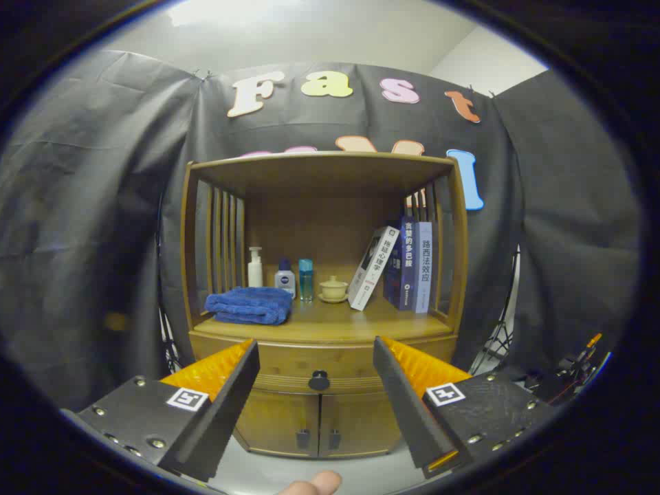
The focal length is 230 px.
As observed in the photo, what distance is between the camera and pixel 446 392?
2.48 inches

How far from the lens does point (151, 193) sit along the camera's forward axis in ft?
2.13

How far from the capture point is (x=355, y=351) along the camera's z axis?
360mm

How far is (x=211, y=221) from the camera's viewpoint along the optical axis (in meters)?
0.47

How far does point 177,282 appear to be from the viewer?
2.310 feet

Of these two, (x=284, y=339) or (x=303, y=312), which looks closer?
(x=284, y=339)

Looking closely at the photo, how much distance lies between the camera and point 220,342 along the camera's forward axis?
0.36 metres

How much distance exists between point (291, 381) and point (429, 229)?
493mm

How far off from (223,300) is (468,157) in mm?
1109

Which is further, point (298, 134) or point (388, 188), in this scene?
point (298, 134)

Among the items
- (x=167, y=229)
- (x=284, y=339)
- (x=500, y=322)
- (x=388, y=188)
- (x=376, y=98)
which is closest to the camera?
(x=284, y=339)

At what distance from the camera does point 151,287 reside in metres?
0.64

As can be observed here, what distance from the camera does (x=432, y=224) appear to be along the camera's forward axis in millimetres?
506

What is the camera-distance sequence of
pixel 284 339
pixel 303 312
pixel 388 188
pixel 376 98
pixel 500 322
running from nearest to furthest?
1. pixel 284 339
2. pixel 303 312
3. pixel 388 188
4. pixel 376 98
5. pixel 500 322

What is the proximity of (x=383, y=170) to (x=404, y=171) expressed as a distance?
47 millimetres

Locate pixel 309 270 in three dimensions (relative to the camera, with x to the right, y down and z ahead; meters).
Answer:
(-0.057, 0.075, 0.635)

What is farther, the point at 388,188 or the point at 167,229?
the point at 167,229

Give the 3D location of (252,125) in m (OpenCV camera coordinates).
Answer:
(-0.319, -0.608, 0.791)

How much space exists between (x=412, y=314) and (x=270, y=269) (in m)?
0.47

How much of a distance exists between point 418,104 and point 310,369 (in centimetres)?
120.9

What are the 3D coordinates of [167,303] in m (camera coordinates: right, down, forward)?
(-0.649, 0.252, 0.703)

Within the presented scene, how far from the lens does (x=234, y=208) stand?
62.2 cm

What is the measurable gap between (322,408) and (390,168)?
0.60 m
